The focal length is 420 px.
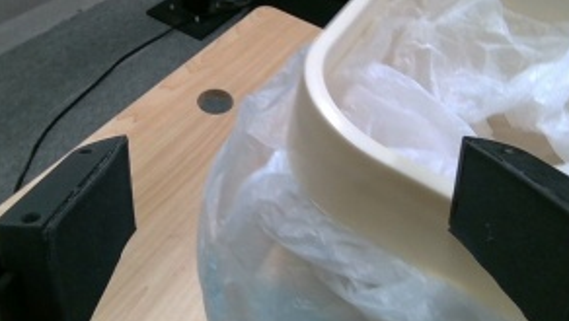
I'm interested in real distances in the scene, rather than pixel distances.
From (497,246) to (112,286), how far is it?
1.293 feet

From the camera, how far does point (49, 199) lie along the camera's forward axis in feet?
0.231

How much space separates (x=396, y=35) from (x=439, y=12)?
2.8cm

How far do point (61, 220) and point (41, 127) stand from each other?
1.458 meters

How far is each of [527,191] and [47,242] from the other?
0.082 m

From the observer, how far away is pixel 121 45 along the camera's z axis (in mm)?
1594

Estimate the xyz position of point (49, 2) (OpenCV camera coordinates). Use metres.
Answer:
(-1.010, -0.678, 1.711)

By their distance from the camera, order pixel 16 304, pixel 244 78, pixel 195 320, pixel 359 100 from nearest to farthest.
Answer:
pixel 16 304
pixel 359 100
pixel 195 320
pixel 244 78

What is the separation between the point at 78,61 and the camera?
59.53 inches

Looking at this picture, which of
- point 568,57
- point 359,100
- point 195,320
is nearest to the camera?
point 359,100

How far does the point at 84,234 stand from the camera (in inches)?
2.95

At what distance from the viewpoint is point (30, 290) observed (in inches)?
2.61

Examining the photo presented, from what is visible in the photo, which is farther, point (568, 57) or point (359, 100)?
point (568, 57)

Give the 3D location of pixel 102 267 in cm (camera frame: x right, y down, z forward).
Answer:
(-3.6, 2.1, 8.3)

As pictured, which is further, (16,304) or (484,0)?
(484,0)

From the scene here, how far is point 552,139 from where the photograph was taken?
0.639 feet

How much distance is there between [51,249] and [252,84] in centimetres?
55.4

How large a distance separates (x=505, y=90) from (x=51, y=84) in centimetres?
155.7

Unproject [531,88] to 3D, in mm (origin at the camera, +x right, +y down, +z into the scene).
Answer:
(112, -33, 198)

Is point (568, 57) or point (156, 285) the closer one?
point (568, 57)

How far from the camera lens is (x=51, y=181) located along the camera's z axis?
0.250ft

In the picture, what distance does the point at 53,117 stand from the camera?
4.393 ft

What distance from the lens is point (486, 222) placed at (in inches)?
3.57
